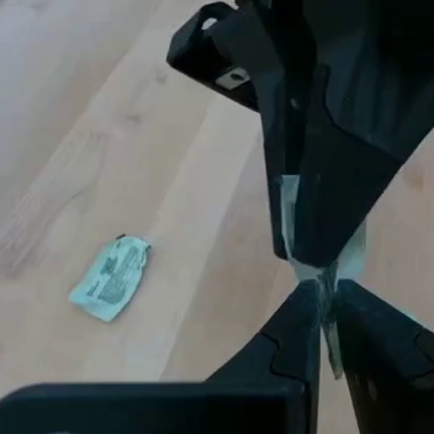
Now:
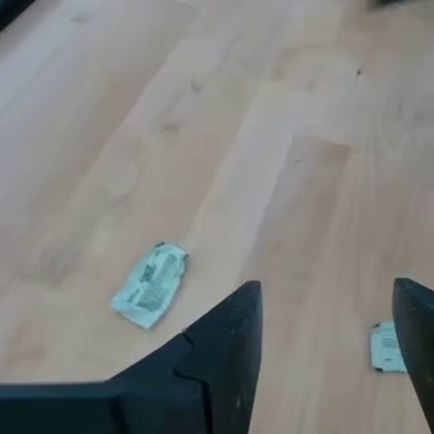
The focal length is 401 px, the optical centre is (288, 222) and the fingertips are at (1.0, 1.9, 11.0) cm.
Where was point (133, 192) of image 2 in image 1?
[94, 185]
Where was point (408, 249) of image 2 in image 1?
[377, 238]
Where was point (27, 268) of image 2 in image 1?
out of view
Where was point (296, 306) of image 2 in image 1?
[263, 294]
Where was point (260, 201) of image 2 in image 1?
[226, 192]
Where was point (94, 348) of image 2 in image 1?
[55, 341]
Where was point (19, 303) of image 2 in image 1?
out of view
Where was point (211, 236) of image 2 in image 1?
[175, 227]
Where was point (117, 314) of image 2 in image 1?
[77, 307]
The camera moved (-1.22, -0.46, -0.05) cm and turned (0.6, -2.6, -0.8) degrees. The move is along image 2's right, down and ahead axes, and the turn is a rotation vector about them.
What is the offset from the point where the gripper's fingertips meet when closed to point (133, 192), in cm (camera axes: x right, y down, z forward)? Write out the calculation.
In image 1: (94, 185)
Lens distortion: small, but there's too little parallax to triangulate reliably
Estimated depth ~ 30.3 cm
Right of the camera = (x - centre x) * depth / focal length = (133 - 288) * 30.3 / 401 = -11.7 cm
Down from the camera = (y - centre y) * depth / focal length = (192 - 222) * 30.3 / 401 = -2.3 cm
From the fingertips = (right, down, depth) - fingertips = (-11.7, -2.3, 30.3) - (1.0, 1.9, 11.0) = (-12.7, -4.2, 19.3) cm
If I closed now, would that point be between the fingertips? no
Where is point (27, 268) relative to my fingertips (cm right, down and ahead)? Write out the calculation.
In image 1: out of view, so can't triangulate
Estimated depth ~ 26.8 cm
Right of the camera ~ -17.6 cm
Down from the camera ~ 3.1 cm
From the fingertips = (right, down, depth) - fingertips = (-17.6, 3.1, 26.8) - (1.0, 1.9, 11.0) = (-18.6, 1.2, 15.8) cm
If I closed now, would that point be between the fingertips? no
